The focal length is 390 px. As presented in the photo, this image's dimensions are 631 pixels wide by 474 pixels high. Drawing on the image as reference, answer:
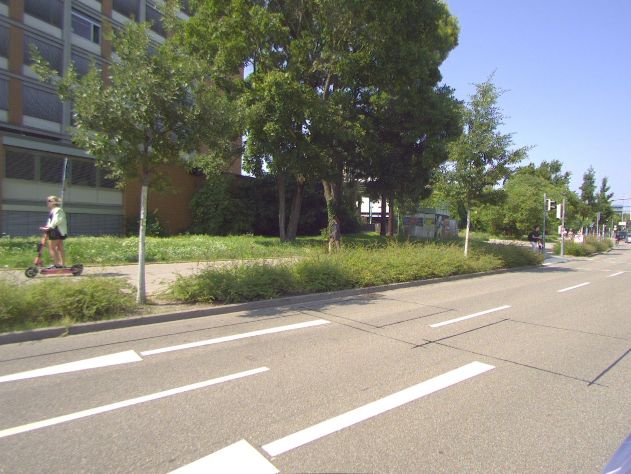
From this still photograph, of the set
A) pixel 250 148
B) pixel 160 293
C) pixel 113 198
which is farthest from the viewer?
pixel 113 198

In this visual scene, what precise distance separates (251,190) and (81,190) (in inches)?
461

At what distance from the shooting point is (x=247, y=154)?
58.7ft

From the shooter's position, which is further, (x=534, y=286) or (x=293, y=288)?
(x=534, y=286)

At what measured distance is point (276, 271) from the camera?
868cm

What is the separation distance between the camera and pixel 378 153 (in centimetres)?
1826

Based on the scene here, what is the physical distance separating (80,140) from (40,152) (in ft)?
51.3

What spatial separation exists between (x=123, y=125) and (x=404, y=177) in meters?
15.6

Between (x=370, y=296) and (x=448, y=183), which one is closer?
(x=370, y=296)

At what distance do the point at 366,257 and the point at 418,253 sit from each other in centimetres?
174

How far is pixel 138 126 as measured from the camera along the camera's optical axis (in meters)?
6.34

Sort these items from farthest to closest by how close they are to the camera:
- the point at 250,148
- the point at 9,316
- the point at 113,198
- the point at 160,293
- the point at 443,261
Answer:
1. the point at 113,198
2. the point at 250,148
3. the point at 443,261
4. the point at 160,293
5. the point at 9,316

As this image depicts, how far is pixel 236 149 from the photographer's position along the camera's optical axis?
1884 centimetres

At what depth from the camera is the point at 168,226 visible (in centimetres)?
2584

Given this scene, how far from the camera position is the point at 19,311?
5862 millimetres

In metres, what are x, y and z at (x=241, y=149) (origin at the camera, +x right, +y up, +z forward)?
(-3.47, 3.99, 18.74)

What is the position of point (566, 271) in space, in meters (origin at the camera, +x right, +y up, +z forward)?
(9.68, -1.27, 14.66)

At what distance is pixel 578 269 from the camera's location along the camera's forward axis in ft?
50.5

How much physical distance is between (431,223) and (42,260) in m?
25.3

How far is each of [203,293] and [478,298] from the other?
234 inches

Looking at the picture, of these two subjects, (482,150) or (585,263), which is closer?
(482,150)

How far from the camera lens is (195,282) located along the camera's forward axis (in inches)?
303

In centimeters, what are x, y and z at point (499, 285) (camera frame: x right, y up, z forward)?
(514, -131, 1073)
